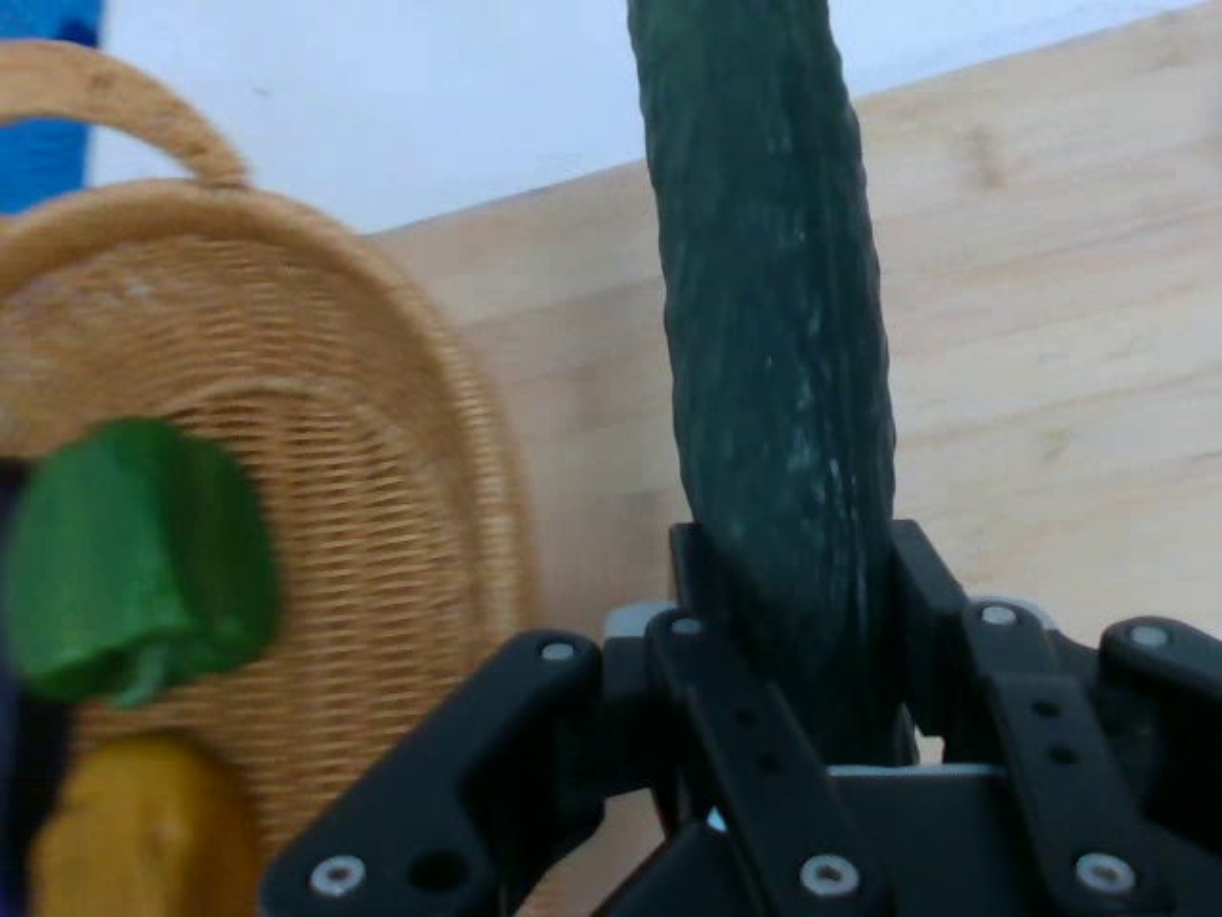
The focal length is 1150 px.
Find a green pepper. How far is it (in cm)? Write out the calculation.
Pixel: (142, 562)
Opposite edges: (132, 418), (147, 699)
Span in pixels = sqrt((147 - 132)^2 + (699 - 418)^2) = 281 px
Physical span: about 8.5 cm
Depth = focal length * physical span / span in pixels = 1150 * 8.5 / 281 = 34.8 cm
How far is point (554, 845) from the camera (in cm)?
14.5
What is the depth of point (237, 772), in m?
0.367
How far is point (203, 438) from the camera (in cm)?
36.1
